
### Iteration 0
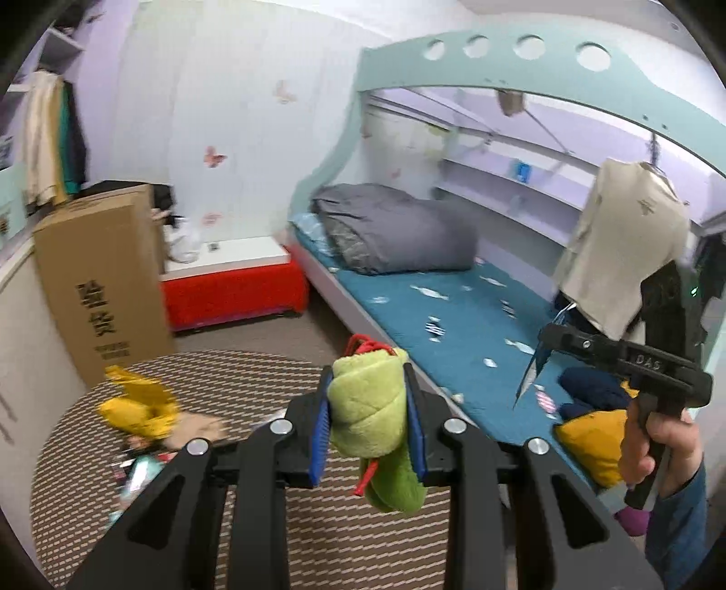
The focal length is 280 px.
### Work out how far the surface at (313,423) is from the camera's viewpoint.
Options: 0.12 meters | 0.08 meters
0.08 meters

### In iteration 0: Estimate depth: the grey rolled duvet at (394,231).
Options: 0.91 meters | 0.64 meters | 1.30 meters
1.30 meters


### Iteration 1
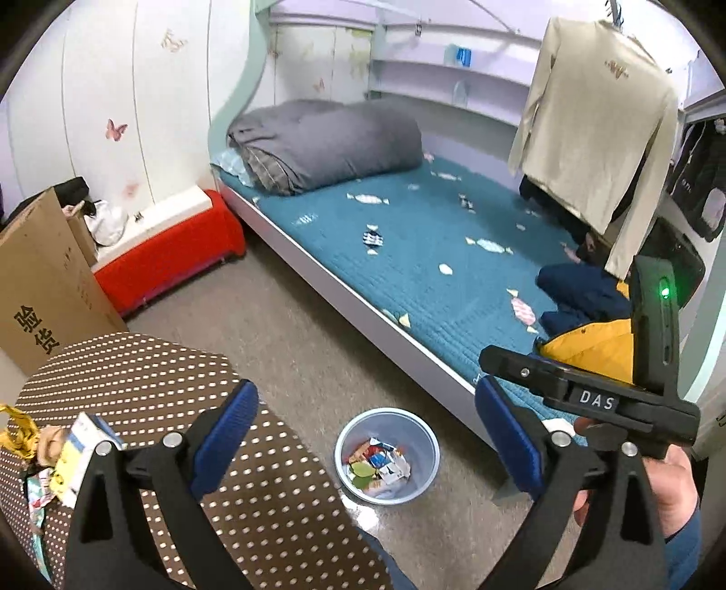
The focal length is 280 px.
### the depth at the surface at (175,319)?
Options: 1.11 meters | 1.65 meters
1.11 meters

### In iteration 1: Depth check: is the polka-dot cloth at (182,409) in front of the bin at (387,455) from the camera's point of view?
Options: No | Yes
Yes


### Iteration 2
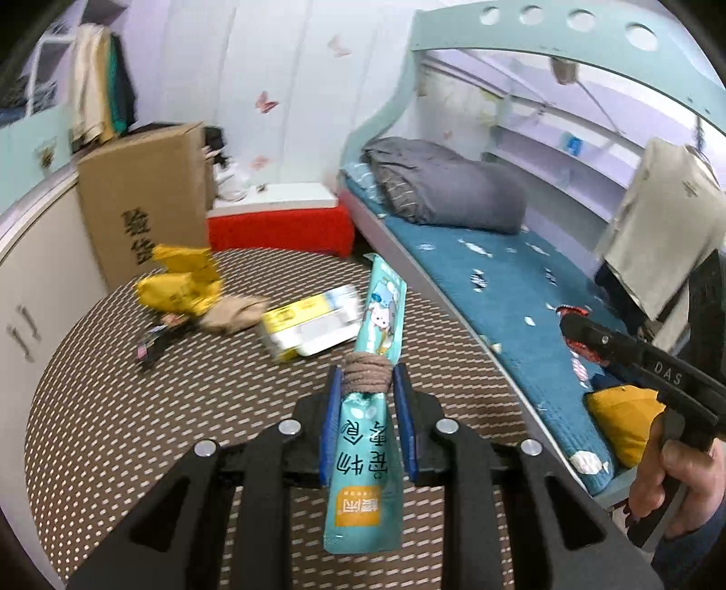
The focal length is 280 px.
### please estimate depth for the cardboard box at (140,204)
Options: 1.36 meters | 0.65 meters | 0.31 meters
0.65 meters

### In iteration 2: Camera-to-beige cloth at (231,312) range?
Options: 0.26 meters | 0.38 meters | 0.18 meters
0.26 meters


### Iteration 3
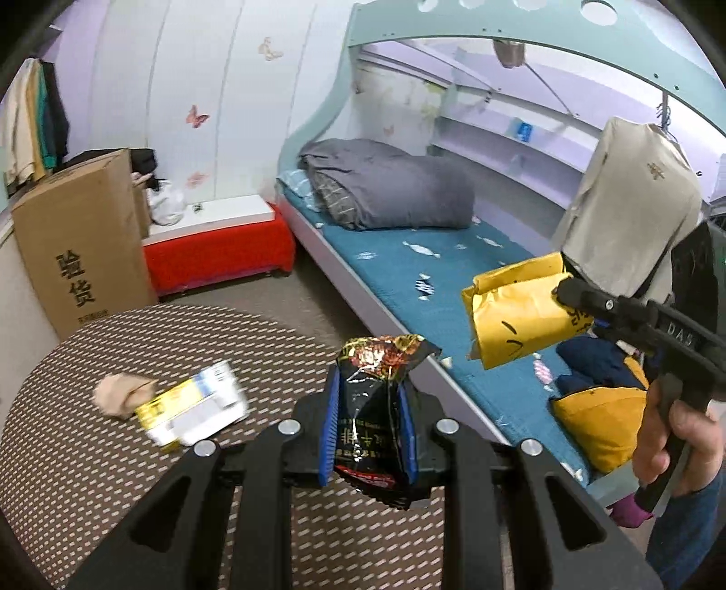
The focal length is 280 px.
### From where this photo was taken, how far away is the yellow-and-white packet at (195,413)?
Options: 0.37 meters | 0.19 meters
0.19 meters

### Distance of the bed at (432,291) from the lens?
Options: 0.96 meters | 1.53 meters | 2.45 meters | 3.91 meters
0.96 meters

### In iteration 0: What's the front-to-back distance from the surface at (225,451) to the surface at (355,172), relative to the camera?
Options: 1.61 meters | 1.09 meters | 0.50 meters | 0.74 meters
1.61 meters

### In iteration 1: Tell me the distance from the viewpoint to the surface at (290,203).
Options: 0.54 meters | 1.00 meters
1.00 meters

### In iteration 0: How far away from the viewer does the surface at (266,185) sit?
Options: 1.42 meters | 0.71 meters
1.42 meters

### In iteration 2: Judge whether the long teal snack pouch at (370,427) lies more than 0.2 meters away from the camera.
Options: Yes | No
No

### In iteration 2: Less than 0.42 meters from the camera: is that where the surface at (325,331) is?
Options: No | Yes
Yes

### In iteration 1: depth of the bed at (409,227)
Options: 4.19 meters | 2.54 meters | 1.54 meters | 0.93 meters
0.93 meters

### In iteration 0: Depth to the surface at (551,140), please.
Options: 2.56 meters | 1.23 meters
1.23 meters

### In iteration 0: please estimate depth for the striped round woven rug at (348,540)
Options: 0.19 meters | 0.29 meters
0.19 meters

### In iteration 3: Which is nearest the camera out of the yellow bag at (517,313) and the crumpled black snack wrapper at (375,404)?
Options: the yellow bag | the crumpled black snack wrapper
the crumpled black snack wrapper

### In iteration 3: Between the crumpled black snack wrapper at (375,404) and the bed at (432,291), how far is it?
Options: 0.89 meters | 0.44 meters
0.89 meters

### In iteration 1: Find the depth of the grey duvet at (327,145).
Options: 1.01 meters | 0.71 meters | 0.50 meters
1.01 meters

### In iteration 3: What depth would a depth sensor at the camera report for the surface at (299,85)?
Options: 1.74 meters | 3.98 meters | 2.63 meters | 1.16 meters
1.16 meters

